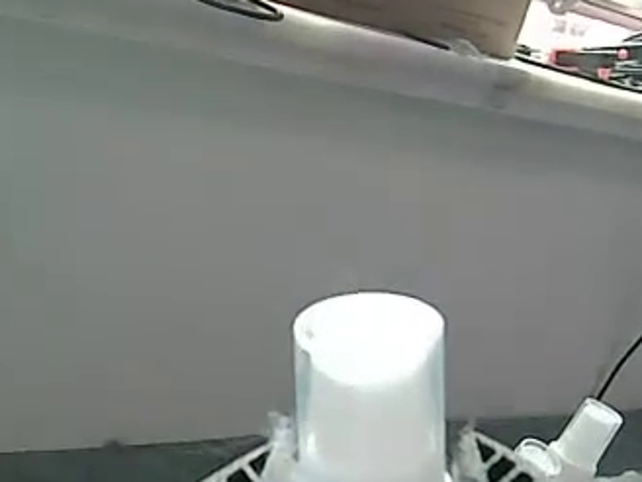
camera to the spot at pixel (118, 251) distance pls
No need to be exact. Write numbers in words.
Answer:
Four hundred thirty-nine millimetres.
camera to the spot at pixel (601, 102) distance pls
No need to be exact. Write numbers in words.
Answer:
Four hundred eighty-seven millimetres.
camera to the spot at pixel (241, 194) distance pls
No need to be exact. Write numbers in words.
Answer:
Four hundred fifty-three millimetres.
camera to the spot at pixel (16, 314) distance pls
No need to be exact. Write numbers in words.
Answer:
Four hundred thirty millimetres.
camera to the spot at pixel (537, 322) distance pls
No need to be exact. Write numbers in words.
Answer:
Five hundred sixty-seven millimetres.
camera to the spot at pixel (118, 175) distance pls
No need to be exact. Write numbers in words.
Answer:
Four hundred twenty-five millimetres.
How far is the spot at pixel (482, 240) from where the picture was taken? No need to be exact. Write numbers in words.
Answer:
Five hundred twenty-four millimetres.
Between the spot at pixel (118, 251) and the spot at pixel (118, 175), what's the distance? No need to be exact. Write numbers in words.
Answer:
Thirty-nine millimetres.
